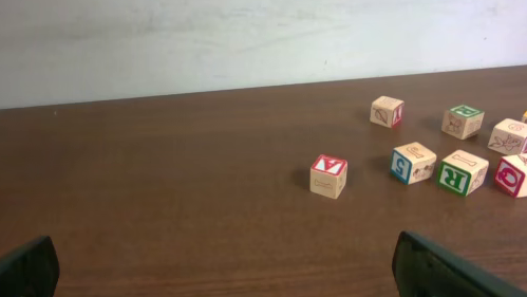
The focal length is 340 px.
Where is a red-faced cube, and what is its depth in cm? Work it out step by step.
Pixel: (330, 177)
Edge pixels: (323, 195), (332, 157)
Size in pixels = sqrt((332 - 323)^2 + (195 - 157)^2) = 39 px
Physical size: about 4.1 cm
Depth = focal length * physical size / size in pixels = 340 * 4.1 / 39 = 35.7 cm
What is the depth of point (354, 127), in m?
0.47
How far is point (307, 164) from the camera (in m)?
0.41
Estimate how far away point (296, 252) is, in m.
0.30
